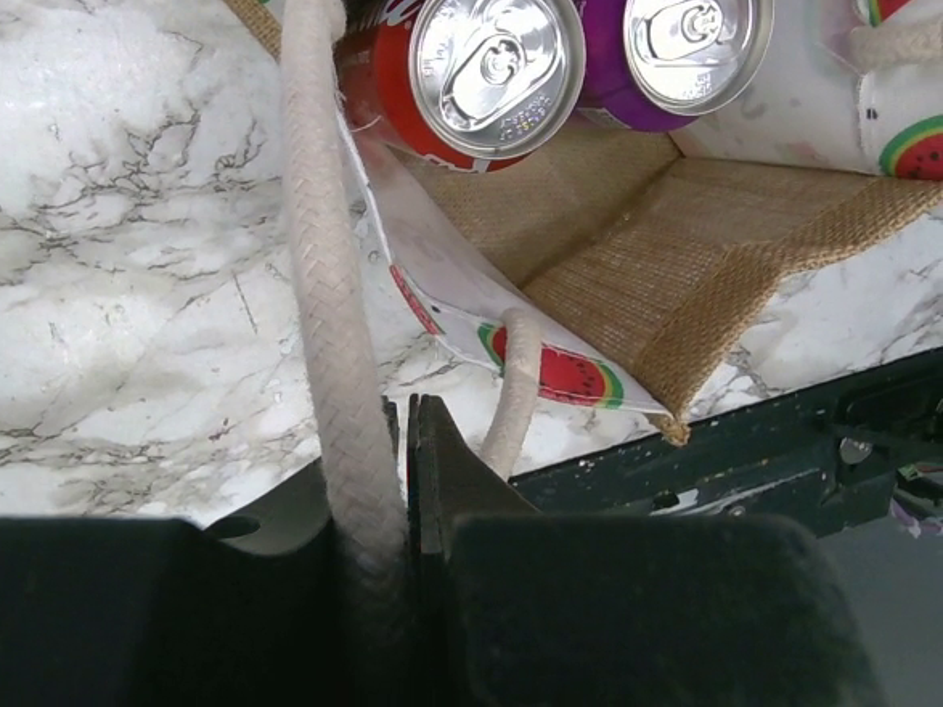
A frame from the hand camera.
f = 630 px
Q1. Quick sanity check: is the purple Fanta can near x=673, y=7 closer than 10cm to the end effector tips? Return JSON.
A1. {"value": false}

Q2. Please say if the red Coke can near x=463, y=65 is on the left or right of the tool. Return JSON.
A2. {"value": "right"}

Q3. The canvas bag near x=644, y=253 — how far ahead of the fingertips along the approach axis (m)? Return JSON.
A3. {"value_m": 0.094}

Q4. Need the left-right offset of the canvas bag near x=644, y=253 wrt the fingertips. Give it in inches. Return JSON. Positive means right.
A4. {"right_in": 3.5}

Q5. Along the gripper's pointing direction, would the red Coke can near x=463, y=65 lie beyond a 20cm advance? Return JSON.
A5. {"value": false}

